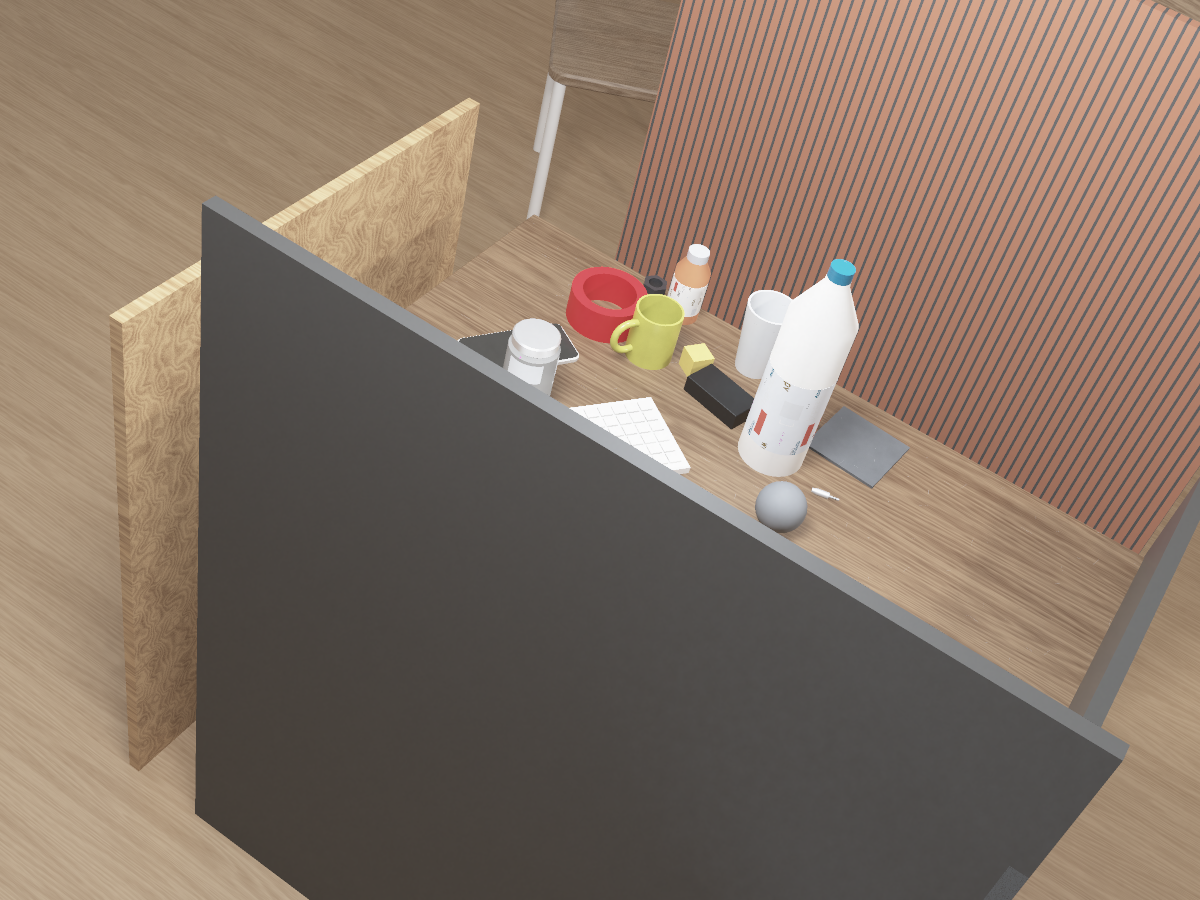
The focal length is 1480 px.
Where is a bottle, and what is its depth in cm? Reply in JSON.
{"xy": [691, 281], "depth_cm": 203.9}
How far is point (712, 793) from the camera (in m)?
1.56
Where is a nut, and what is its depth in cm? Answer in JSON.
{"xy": [655, 285], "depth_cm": 213.8}
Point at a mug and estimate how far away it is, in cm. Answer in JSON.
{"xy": [651, 332], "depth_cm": 196.7}
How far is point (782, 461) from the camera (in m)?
1.89
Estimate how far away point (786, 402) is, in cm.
182.5
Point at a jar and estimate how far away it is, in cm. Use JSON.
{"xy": [534, 353], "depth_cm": 182.0}
